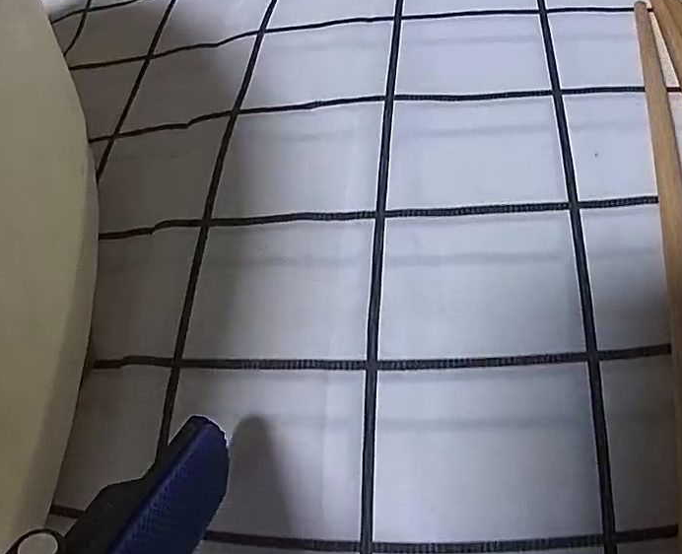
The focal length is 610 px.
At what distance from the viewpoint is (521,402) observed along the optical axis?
0.12m

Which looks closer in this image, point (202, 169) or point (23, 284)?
point (23, 284)

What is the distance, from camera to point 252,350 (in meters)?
0.14

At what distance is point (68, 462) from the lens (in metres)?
0.13

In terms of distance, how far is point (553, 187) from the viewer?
0.14m

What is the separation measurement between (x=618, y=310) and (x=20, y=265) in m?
0.12

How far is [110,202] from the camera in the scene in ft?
0.57

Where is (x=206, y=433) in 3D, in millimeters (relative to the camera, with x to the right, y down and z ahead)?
(-26, 29, 110)

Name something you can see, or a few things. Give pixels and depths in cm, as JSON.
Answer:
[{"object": "checked cloth", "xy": [373, 147], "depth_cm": 15.9}]

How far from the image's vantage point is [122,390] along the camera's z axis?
140mm

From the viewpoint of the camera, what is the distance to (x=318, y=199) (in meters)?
0.15

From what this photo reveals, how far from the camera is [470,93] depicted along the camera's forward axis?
0.527ft

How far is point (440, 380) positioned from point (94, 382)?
86mm

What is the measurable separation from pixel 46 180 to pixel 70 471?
6.8 cm

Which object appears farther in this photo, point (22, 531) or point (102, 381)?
point (102, 381)

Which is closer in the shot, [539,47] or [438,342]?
[438,342]

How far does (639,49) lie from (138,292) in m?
0.16

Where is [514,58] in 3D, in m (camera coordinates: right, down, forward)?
(0.049, -0.064, 0.164)
